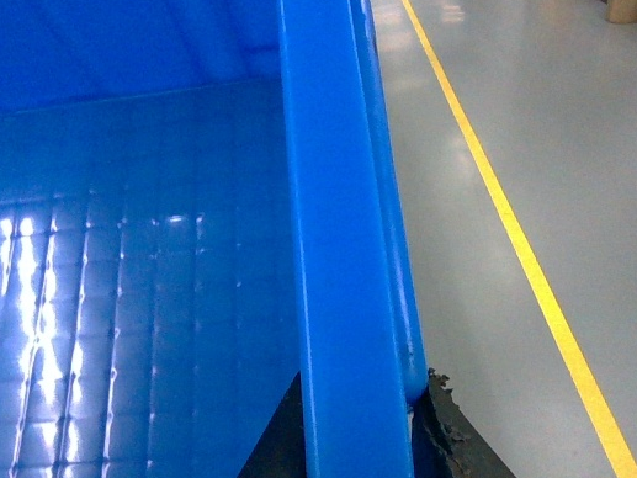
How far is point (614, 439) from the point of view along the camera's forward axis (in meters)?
1.108

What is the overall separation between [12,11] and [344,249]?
9.49 inches

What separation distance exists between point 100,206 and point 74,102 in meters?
0.075

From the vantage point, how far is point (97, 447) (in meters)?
0.223

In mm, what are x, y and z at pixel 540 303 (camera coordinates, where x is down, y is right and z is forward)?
(181, 615, 1361)

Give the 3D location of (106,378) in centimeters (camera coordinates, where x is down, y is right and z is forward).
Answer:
(6.9, -10.4, 23.7)

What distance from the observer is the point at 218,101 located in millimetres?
292

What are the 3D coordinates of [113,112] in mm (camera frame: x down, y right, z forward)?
(-76, -123, 300)

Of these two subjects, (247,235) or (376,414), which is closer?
(376,414)

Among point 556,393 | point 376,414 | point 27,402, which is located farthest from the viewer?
point 556,393

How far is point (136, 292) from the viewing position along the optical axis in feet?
0.834

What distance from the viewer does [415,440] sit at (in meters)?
0.080

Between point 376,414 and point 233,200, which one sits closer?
point 376,414

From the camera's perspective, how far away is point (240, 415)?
0.723 ft

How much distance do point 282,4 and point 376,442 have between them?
3.32 inches

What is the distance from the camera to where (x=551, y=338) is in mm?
1288

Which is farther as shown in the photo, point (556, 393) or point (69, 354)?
point (556, 393)

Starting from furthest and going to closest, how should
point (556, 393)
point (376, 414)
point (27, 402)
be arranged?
point (556, 393) > point (27, 402) > point (376, 414)

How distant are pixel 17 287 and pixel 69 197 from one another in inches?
2.26

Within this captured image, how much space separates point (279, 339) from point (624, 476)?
1.190 meters

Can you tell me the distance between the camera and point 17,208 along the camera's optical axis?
283 mm

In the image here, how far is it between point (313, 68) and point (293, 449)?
68mm

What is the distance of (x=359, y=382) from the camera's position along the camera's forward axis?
0.072m
